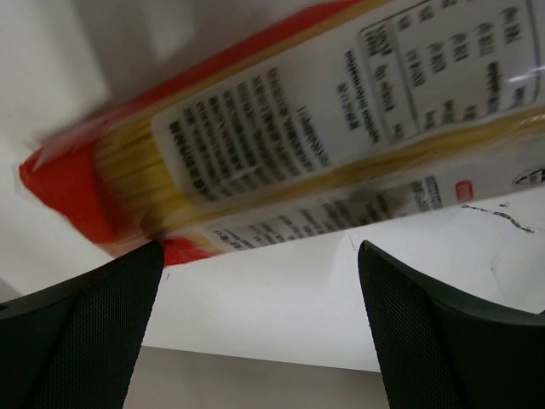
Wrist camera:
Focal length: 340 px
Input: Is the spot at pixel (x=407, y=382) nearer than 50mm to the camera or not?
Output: No
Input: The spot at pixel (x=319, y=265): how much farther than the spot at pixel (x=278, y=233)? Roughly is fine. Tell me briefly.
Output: 64mm, approximately.
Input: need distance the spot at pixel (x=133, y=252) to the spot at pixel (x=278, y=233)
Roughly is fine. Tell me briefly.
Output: 55mm
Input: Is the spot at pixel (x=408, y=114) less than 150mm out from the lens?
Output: Yes
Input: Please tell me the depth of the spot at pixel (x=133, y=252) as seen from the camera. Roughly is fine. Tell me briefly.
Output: Roughly 123mm.
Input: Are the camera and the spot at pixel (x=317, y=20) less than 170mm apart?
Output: Yes
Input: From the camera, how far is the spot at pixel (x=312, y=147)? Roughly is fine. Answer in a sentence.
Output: The depth is 88mm.
